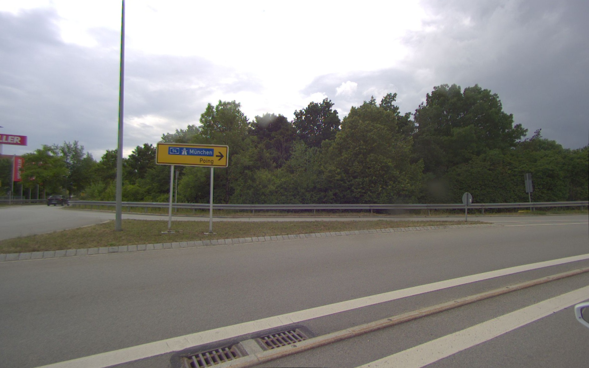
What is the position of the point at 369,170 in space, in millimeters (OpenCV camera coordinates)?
(5263, -1064, 21934)

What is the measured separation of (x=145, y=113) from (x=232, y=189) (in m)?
17.0

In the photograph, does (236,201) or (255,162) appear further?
(255,162)

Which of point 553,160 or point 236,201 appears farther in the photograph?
point 553,160

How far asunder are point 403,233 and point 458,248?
2420 millimetres

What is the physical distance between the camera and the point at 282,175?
2539 cm

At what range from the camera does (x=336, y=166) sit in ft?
75.2

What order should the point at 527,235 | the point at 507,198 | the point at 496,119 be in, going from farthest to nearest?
1. the point at 496,119
2. the point at 507,198
3. the point at 527,235

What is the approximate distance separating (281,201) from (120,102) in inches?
506

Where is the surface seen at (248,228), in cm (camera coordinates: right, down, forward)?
(-163, 138, 1013)

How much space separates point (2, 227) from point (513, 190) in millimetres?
33226

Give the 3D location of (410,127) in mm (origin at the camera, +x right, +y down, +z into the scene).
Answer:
(11464, -5688, 30455)

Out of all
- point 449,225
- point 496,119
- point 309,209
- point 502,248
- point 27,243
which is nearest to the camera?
point 27,243

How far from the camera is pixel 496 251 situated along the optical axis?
732cm

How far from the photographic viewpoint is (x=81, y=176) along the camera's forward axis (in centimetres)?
6282

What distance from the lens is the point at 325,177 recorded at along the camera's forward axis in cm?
2149

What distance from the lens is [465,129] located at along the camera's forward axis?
3010 cm

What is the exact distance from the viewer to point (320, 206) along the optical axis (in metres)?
19.7

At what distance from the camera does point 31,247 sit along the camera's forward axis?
20.6ft

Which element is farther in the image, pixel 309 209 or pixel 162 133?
pixel 162 133

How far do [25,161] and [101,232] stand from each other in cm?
6010

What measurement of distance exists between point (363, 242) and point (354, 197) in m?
13.6

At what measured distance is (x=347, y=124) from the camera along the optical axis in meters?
23.6
